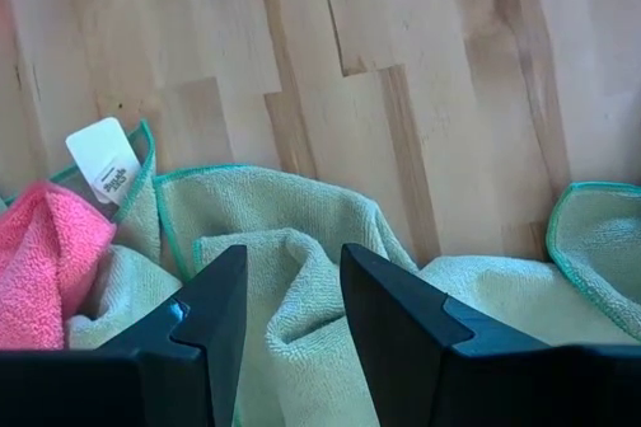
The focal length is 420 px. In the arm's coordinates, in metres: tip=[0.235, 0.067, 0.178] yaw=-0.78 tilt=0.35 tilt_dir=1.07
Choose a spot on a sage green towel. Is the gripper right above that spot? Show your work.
Sage green towel: pixel (293, 243)
Spot straight below the gripper: (306, 218)
Error right in the image ≈ -0.008 m
Error up in the image ≈ -0.015 m
Image right, in the arm's axes = (cos(yaw), sin(yaw)) = (cos(-0.78), sin(-0.78)) = (0.711, -0.703)
Image up, in the arm's axes = (-sin(yaw), cos(yaw)) = (0.703, 0.711)
Move = error right · image right + error up · image up = -0.008 · (0.711, -0.703) + (-0.015) · (0.703, 0.711) = (-0.016, -0.005) m
New position = tip + move = (0.235, 0.067) + (-0.016, -0.005) = (0.219, 0.062) m
Length of the move = √((-0.016)² + (-0.005)²) = 0.017 m
Lined up (within 0.02 m)? 0.017 < 0.02, so yes
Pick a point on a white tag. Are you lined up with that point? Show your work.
White tag: pixel (104, 158)
Spot straight below the gripper: (306, 218)
Error right in the image ≈ -0.132 m
Error up in the image ≈ 0.040 m
Image right, in the arm's axes = (cos(yaw), sin(yaw)) = (cos(-0.78), sin(-0.78)) = (0.711, -0.703)
Image up, in the arm's axes = (-sin(yaw), cos(yaw)) = (0.703, 0.711)
Move = error right · image right + error up · image up = -0.132 · (0.711, -0.703) + 0.040 · (0.703, 0.711) = (-0.066, 0.121) m
New position = tip + move = (0.235, 0.067) + (-0.066, 0.121) = (0.169, 0.188) m
Length of the move = √((-0.066)² + 0.121²) = 0.138 m
Lined up (within 0.02 m)? 0.138 ≥ 0.02, so no
